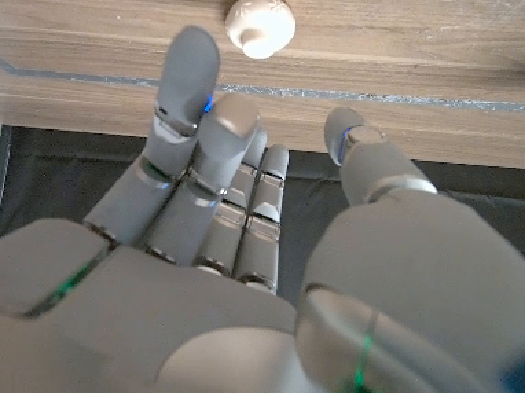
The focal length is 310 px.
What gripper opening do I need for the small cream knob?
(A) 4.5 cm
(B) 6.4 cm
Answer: A
